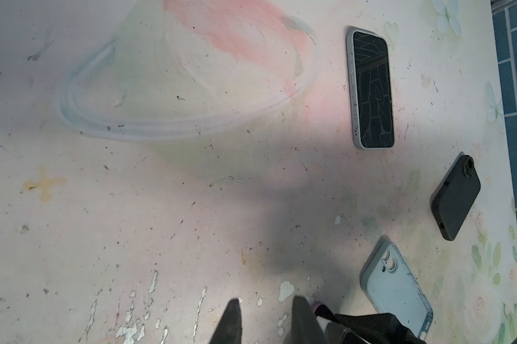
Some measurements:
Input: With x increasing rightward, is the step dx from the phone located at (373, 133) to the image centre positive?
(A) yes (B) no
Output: B
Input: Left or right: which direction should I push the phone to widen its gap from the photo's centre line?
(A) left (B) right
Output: B
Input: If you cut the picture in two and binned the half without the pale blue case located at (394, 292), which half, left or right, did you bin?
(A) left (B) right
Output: A
